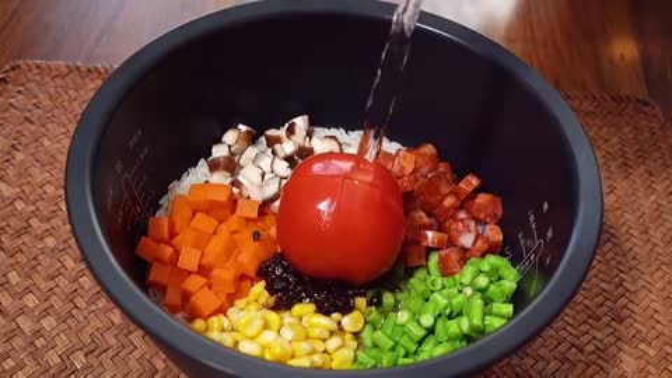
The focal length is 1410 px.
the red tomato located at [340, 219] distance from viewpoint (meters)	0.746
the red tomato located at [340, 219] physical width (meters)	0.073
